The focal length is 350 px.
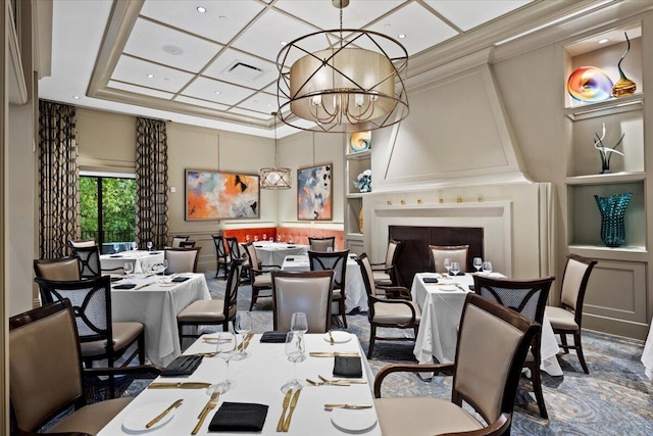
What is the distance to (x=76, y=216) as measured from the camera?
672 centimetres

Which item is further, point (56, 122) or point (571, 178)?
point (56, 122)

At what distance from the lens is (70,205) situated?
21.8 feet

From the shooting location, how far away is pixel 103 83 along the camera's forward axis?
5906 millimetres

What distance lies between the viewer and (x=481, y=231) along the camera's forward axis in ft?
15.5

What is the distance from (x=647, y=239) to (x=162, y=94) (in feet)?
24.9

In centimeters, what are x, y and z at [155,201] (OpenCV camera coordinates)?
(-377, -36, 768)

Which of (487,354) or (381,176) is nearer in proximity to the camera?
(487,354)

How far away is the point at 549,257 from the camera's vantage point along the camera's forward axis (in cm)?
418

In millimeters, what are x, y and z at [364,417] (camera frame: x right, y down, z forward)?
(131, 681, 1191)

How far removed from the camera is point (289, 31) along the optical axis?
4.40 meters

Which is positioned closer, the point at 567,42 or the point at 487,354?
the point at 487,354

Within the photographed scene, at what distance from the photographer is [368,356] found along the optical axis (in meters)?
3.29

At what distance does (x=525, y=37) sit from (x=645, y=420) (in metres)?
4.11

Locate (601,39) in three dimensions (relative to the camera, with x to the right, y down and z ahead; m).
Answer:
(3.15, -2.04, 3.99)

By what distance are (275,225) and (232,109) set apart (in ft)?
11.4

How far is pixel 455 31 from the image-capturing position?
444 centimetres

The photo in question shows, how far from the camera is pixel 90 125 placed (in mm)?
7012

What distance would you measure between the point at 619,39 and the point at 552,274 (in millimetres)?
2801

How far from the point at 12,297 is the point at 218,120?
5.78m

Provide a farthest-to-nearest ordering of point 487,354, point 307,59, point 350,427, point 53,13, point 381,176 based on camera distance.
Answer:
1. point 381,176
2. point 53,13
3. point 307,59
4. point 487,354
5. point 350,427

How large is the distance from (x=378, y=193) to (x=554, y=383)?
3.83 meters

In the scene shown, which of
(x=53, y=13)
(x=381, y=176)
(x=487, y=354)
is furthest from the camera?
(x=381, y=176)
